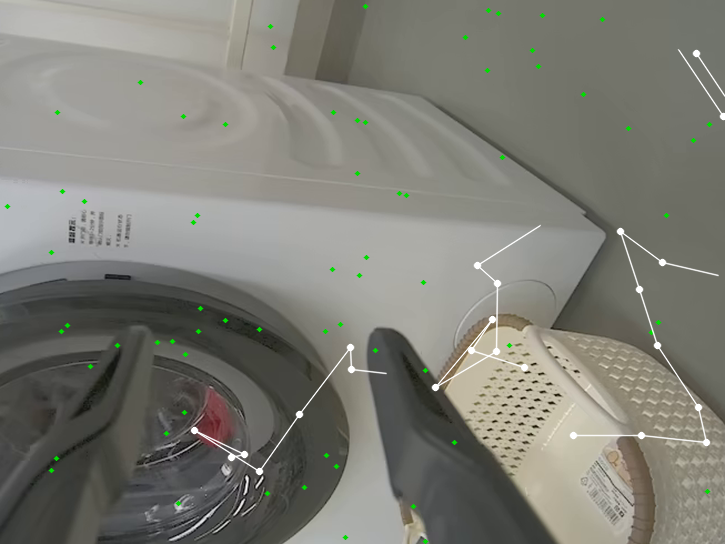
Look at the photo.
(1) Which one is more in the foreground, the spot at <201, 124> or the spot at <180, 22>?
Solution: The spot at <201, 124>.
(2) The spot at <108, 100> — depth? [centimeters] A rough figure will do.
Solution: 49 cm.
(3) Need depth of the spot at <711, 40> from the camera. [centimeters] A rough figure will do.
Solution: 49 cm.
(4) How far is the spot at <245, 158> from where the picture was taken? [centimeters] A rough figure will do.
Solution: 46 cm.
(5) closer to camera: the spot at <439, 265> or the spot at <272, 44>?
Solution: The spot at <439, 265>.
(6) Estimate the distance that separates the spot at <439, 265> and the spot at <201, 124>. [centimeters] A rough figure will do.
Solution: 25 cm.
